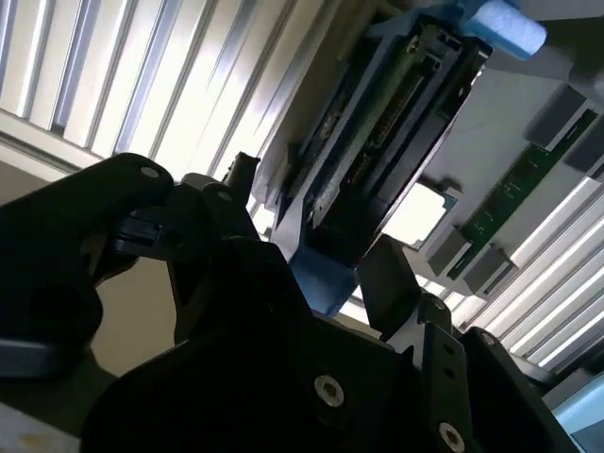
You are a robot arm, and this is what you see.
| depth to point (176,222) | 9.7 cm |
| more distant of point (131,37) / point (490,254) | Point (490,254) |
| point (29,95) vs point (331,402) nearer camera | Point (331,402) |
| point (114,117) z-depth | 24.6 cm |
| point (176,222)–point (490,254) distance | 25.4 cm |
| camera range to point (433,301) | 12.1 cm |
